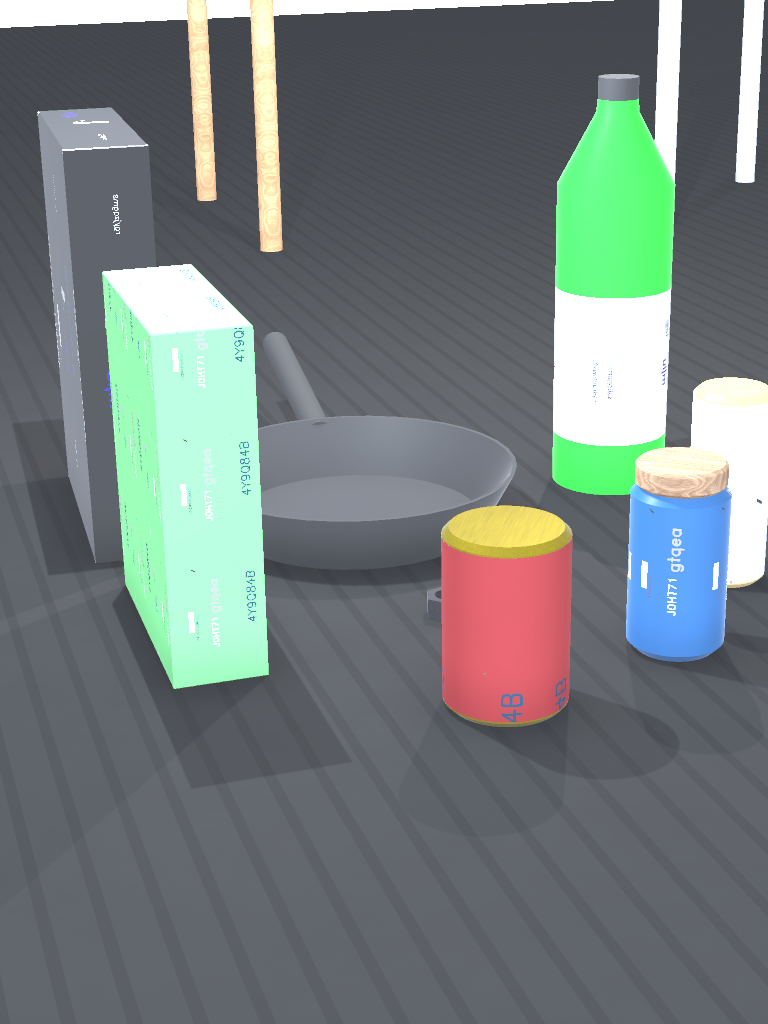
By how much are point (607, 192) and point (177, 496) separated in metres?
0.45

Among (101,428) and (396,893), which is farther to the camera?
(101,428)

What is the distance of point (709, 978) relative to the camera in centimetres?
77.3

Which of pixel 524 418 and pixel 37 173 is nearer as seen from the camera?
pixel 524 418

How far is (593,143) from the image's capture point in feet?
4.23

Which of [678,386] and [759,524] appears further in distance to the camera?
[678,386]

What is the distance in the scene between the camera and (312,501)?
4.410ft

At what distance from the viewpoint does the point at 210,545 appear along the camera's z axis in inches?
40.49

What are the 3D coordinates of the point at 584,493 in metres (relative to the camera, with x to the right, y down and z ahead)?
(0.155, -0.014, 1.362)

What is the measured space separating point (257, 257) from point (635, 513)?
3.994 feet

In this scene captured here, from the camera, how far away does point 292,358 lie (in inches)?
59.13

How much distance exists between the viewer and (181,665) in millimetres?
1048

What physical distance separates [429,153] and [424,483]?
165.9 cm

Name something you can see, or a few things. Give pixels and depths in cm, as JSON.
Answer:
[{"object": "pan", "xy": [366, 480], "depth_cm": 138.7}, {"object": "box", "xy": [82, 248], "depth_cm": 116.6}]

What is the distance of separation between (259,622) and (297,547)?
0.549 feet

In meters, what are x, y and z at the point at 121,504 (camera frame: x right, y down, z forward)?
(-0.176, -0.005, 1.176)

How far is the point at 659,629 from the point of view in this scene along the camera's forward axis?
1.07 meters

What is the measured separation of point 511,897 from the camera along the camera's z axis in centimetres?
83.6
